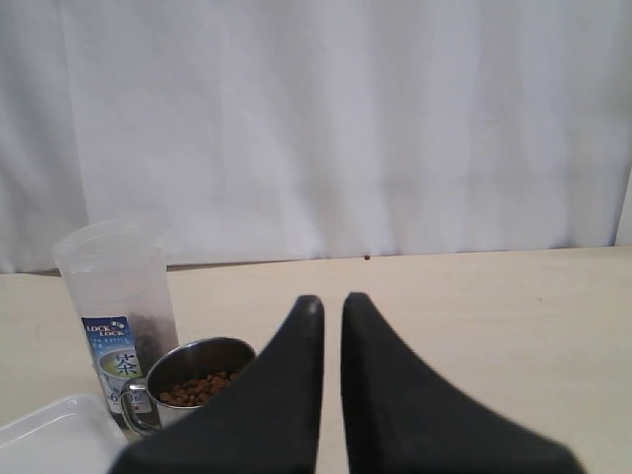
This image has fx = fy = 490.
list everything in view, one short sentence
A clear plastic container with a blue label, a metal mug with brown pieces in it, a white tray, a light tabletop, a white curtain and two dark gripper fingers.
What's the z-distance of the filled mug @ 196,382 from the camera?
The depth is 413 millimeters.
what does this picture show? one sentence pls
A gripper's blurry dark fingers reach over a light wooden table with a few kitchen items grouped on the left and white fabric hanging behind.
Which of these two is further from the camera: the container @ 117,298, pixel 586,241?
The farther one is pixel 586,241.
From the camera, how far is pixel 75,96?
Approximately 638 millimeters.
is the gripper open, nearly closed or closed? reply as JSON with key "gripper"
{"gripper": "nearly closed"}
